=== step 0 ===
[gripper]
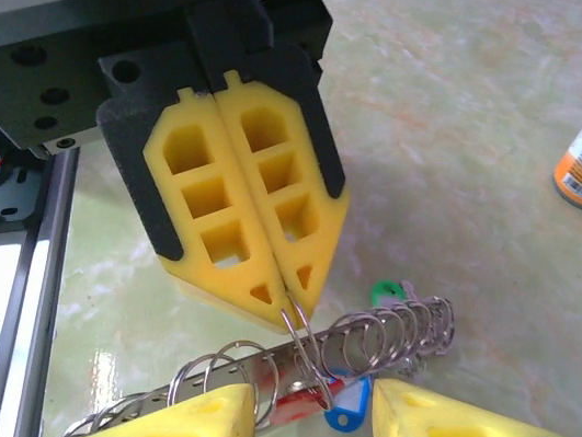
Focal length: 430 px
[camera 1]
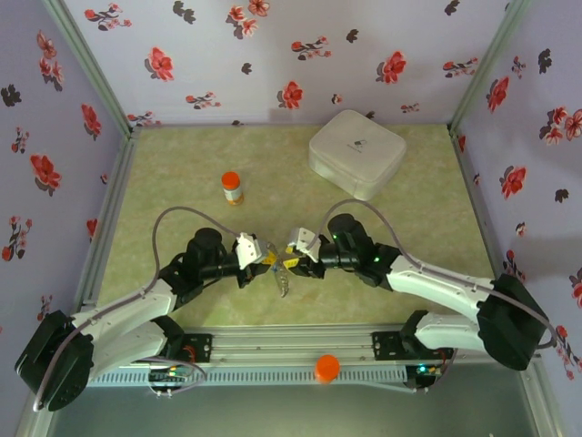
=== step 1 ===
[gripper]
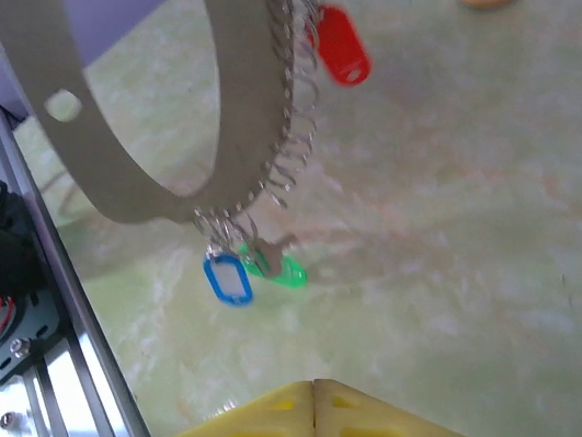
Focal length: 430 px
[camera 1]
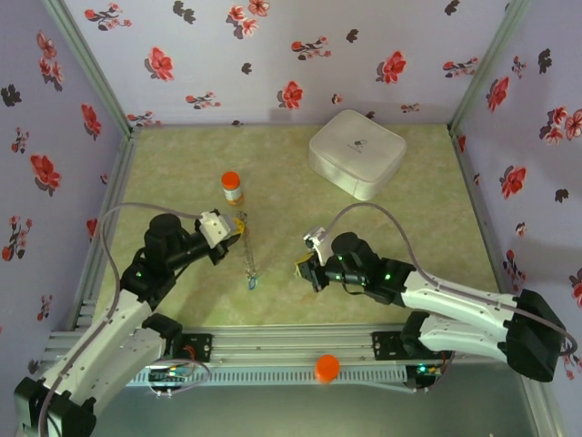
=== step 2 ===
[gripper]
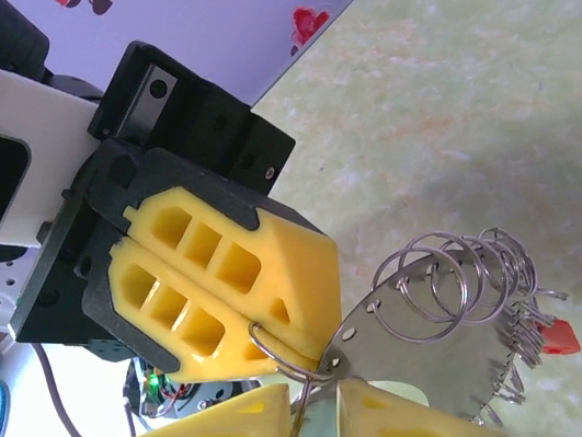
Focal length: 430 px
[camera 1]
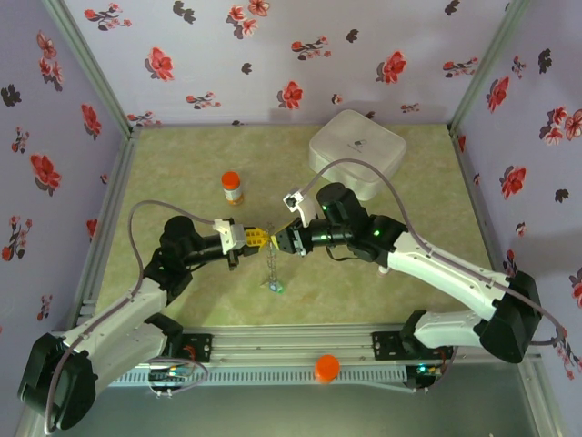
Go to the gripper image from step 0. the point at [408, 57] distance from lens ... 44.9 cm
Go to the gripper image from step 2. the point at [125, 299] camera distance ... 12.0 cm
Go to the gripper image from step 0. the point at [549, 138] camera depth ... 37.2 cm
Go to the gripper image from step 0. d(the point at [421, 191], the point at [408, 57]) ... 19.1 cm
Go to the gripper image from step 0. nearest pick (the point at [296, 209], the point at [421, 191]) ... the point at [296, 209]
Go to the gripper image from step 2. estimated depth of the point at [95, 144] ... 14.0 cm
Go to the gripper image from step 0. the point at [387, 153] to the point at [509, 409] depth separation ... 12.8 cm
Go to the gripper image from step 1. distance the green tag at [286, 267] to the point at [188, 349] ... 8.3 cm
